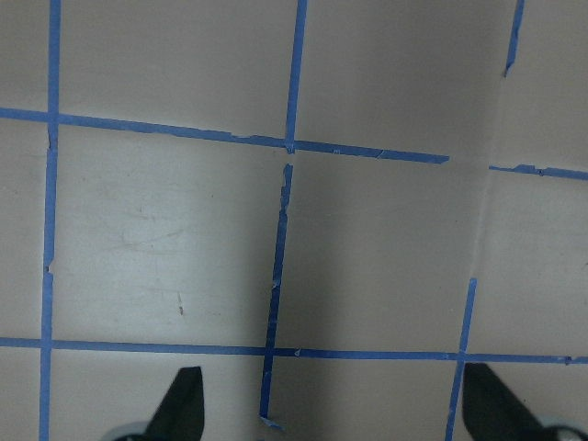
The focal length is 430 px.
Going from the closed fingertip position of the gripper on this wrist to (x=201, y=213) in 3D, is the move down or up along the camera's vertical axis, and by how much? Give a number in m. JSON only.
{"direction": "up", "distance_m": 0.067}

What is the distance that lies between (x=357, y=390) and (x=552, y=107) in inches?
16.31

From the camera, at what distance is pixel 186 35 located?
43.5 centimetres

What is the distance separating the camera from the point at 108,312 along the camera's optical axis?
18.32 inches

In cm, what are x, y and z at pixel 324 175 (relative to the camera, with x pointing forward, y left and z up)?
(47.7, -3.2, 5.3)

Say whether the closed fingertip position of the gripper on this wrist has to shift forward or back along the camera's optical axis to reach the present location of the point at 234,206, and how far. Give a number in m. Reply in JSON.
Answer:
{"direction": "forward", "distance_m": 0.307}

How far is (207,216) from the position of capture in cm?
46.5

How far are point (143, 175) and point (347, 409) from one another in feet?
1.204

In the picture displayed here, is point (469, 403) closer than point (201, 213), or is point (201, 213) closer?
point (469, 403)

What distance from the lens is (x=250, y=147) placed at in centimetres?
46.1

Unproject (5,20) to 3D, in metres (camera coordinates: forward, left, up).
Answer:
(0.409, 0.282, 0.195)

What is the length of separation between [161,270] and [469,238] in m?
0.361

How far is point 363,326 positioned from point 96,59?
412 mm

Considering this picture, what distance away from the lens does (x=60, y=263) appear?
0.450 meters

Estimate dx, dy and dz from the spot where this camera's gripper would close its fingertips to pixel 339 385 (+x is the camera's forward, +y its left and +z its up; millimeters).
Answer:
(358, -40, -141)

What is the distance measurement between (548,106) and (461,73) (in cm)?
11.8

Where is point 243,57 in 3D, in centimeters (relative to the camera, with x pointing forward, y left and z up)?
(44.6, 5.5, 17.3)

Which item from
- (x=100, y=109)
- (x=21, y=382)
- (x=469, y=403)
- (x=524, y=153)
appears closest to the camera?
(x=469, y=403)

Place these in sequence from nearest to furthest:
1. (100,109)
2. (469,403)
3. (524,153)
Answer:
(469,403), (100,109), (524,153)

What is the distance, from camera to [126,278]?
1.517 ft

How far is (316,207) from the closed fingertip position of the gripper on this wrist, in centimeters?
33.0

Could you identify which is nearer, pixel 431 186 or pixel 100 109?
pixel 100 109

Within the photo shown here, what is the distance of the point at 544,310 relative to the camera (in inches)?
21.47

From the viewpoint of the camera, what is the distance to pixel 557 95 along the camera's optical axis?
0.504m

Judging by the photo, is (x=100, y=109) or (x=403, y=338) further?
(x=403, y=338)

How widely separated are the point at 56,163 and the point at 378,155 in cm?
34.2

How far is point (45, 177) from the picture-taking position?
435 mm
